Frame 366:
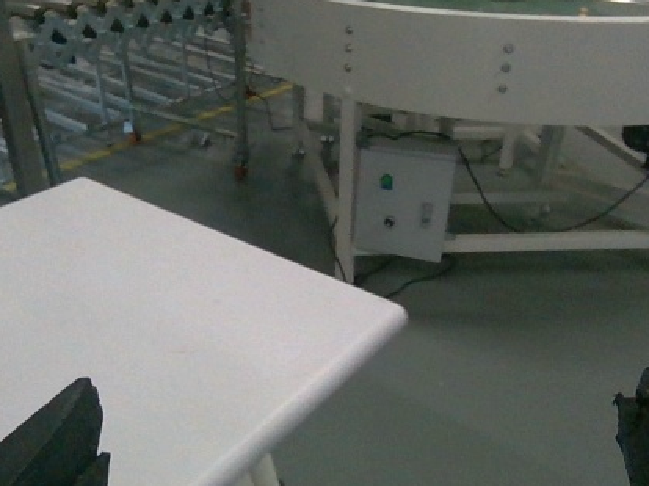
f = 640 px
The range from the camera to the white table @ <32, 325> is 55.5 centimetres.
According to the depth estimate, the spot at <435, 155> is 166.4 centimetres from the camera.
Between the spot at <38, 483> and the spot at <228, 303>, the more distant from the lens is the spot at <228, 303>.
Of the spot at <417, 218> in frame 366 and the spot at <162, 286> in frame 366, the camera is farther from the spot at <417, 218> in frame 366.
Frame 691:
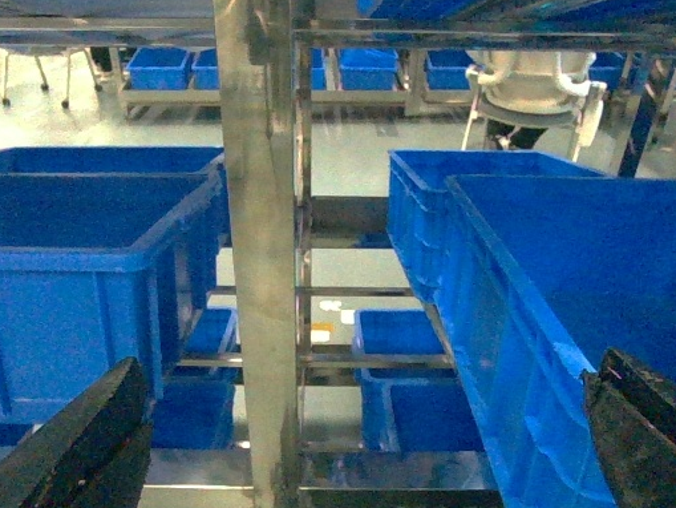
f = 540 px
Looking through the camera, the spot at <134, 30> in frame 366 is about 204.6 centimetres away.
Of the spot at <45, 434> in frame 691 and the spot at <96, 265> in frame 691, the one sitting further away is the spot at <96, 265> in frame 691.
